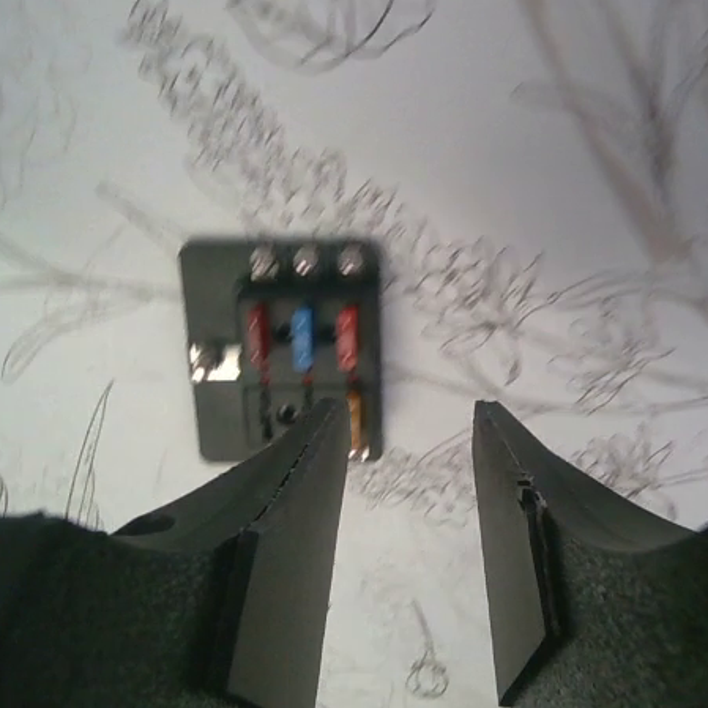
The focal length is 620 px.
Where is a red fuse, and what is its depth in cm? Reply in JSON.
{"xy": [346, 328], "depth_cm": 20.2}
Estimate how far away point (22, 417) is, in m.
0.24
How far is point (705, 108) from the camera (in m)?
0.21
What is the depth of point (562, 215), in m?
0.22
